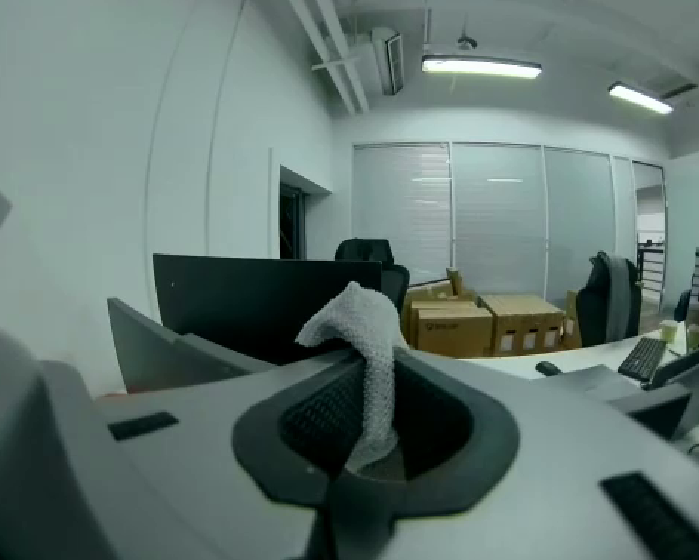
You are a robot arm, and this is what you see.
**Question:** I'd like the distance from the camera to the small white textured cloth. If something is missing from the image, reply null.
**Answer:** It's roughly 0.3 feet from the lens.

